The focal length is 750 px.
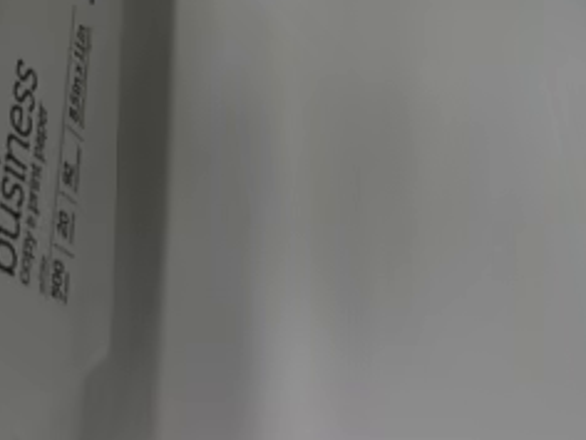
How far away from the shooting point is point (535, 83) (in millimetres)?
171

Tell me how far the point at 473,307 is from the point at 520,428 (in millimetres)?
25

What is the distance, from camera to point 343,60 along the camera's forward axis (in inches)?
7.24

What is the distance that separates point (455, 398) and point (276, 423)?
0.119 ft

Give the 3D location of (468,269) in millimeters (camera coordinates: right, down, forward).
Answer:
(37, 10, 158)

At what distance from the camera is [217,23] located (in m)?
0.196

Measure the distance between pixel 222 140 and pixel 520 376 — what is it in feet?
0.284

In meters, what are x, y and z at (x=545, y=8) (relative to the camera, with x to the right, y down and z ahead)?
(0.060, -0.050, 0.178)

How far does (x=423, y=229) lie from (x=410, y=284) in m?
0.013

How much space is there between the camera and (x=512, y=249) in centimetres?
15.8

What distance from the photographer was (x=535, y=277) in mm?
155

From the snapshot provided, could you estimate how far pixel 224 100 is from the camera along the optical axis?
0.187 metres

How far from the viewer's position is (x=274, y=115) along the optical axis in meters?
0.182

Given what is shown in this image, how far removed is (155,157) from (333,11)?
5.8 centimetres

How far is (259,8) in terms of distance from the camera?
0.641 feet

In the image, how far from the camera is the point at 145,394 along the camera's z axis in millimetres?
163

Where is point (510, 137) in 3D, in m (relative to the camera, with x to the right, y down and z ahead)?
(0.048, -0.018, 0.167)

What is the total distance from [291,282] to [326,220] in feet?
0.053

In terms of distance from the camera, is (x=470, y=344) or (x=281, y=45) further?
(x=281, y=45)
